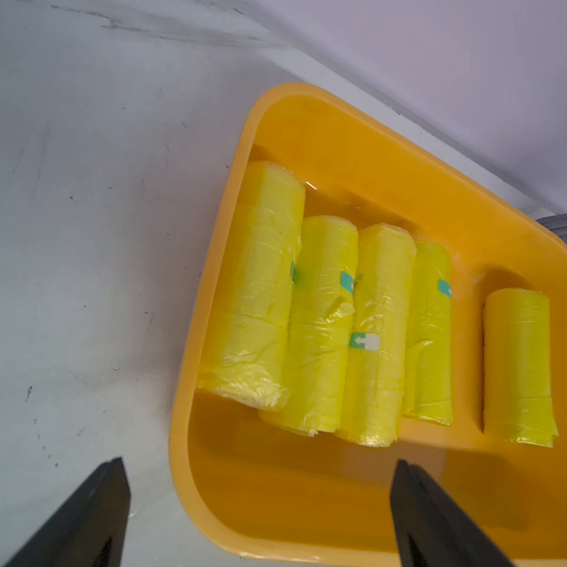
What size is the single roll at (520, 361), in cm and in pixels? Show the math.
Actual span ≈ 12.6 cm
Edge pixels: (520, 288), (520, 443)
Span in the image = 443 - 288 = 155 px
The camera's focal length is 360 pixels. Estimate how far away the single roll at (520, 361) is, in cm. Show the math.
Distance from the camera = focal length * actual span / span in the image = 360 * 12.6 / 155 = 29.3 cm
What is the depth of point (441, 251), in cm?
28.2
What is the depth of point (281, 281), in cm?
21.3
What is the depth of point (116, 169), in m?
0.233
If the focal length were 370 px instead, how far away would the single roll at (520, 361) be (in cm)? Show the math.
Distance from the camera = focal length * actual span / span in the image = 370 * 12.6 / 155 = 30.1 cm
